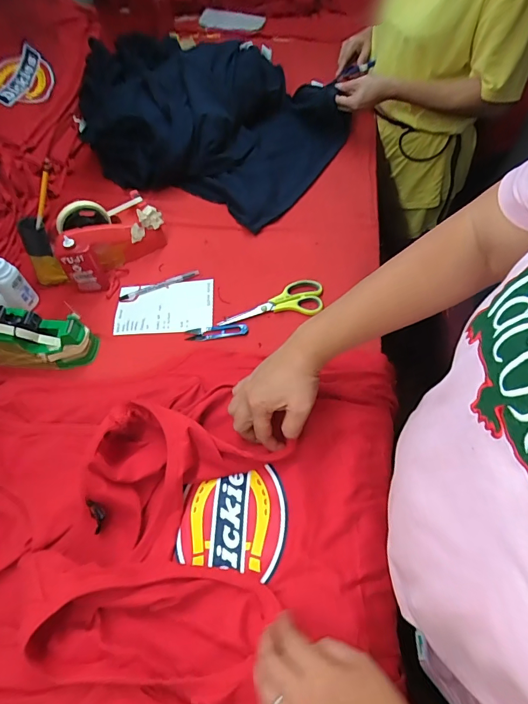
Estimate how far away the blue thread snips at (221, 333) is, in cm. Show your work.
Endpoints: (186, 336), (248, 328)
Physical size ≈ 10.4 cm
Size in pixels = √((248 − 186)² + (336 − 328)²) = 63 px
Focal length ≈ 410 px
Depth = focal length × physical size / size in pixels = 410 × 10.4 / 63 = 67.7 cm
